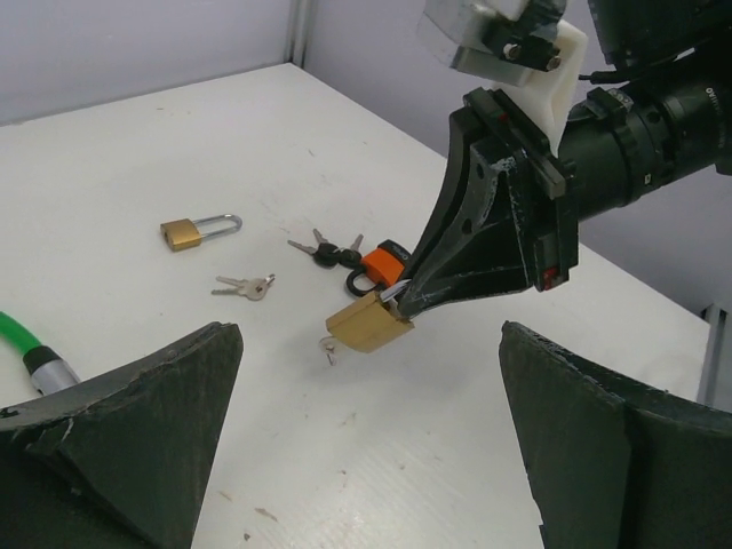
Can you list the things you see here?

I see two brass padlocks, an orange and black object, some keys, a green hose or cable, a white table, a black robot gripper, and the dark fingers of the camera's own gripper.

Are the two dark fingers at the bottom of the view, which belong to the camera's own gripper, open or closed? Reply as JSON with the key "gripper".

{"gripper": "open"}

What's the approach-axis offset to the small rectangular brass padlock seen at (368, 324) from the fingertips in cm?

7.8 centimeters

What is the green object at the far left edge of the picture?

It looks like a green hose or cable with a black and silver end.

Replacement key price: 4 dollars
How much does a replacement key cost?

4 dollars

